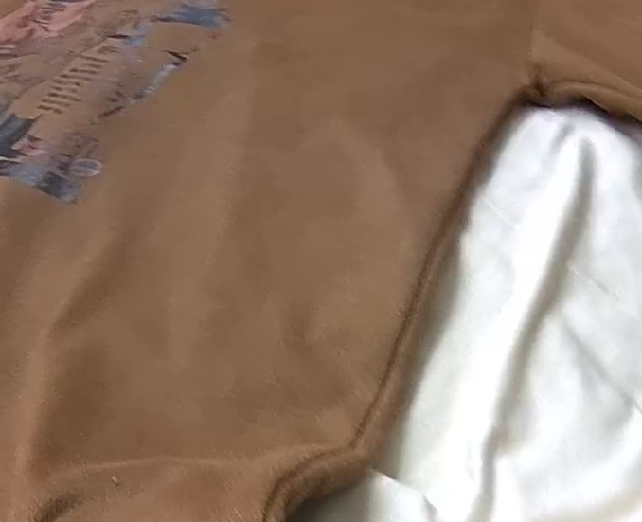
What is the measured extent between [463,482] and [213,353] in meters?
0.11

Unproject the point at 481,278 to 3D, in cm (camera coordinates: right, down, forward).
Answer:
(6.6, 0.6, 28.8)

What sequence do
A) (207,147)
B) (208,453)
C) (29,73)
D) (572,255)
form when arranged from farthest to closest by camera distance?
(29,73)
(207,147)
(572,255)
(208,453)

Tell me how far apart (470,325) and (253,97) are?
0.18 metres

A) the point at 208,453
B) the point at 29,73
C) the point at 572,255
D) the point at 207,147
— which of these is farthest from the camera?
the point at 29,73

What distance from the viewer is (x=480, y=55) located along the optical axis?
38.4 centimetres

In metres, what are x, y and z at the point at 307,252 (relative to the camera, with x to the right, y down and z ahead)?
(-0.006, -0.004, 0.300)

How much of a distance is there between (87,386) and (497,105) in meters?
0.24

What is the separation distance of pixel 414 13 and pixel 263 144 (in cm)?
14.7

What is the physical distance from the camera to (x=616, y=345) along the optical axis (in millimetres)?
261

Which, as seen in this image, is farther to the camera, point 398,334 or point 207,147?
point 207,147

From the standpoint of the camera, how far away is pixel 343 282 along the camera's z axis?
0.946 ft

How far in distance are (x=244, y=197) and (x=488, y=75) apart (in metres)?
0.15

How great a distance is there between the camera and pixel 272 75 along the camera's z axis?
1.273ft

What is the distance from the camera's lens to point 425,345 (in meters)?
0.27

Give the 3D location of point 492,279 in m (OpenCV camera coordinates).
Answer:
(0.071, 0.007, 0.287)

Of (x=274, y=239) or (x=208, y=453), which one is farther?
(x=274, y=239)

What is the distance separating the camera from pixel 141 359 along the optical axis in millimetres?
272

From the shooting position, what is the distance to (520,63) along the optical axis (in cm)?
37.8

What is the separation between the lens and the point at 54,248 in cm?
31.9

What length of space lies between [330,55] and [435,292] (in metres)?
0.17

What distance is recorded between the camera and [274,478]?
21.3 cm

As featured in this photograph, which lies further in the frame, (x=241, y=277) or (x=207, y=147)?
(x=207, y=147)
